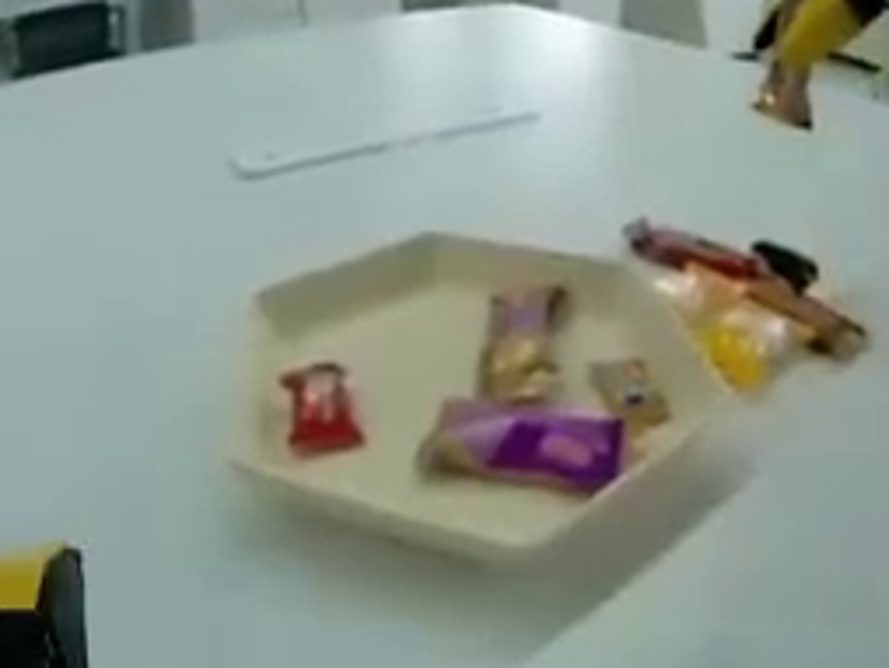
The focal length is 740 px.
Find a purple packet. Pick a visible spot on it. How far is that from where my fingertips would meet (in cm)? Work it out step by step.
Where the fingertips would meet: at (496, 525), depth ≈ 12.4 cm
Purple packet: at (502, 442), depth ≈ 27.6 cm
Forward = object depth − fingertip depth = 27.6 − 12.4 = 15.2 cm
Right of the fingertips ≈ -0.1 cm
Down from the fingertips ≈ 2.7 cm
Distance = √(forward² + right² + down²) = √(15.2² + (-0.1)² + 2.7²) = 15.4 cm
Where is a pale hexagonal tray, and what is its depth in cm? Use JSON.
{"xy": [400, 309], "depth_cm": 38.2}
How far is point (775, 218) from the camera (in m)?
0.527
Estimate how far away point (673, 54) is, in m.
1.045
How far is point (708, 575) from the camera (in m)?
0.240
